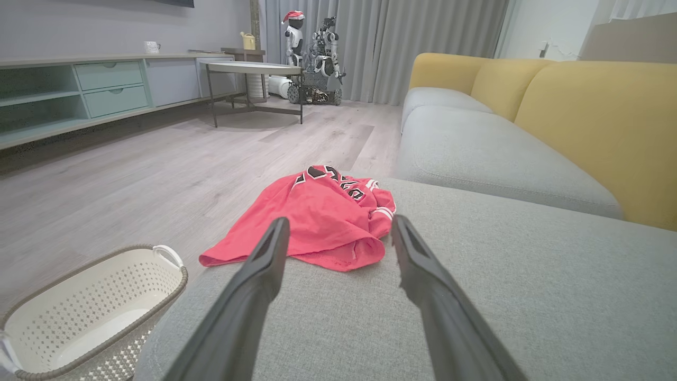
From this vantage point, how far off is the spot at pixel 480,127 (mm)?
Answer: roughly 1073 mm
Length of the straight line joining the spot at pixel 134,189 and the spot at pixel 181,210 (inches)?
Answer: roughly 13.0 in
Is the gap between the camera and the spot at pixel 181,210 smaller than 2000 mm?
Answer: yep
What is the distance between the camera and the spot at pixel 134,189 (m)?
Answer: roughly 1.158 m
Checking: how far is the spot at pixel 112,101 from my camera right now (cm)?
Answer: roughly 154.4 cm
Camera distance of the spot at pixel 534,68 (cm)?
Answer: roughly 142.0 cm
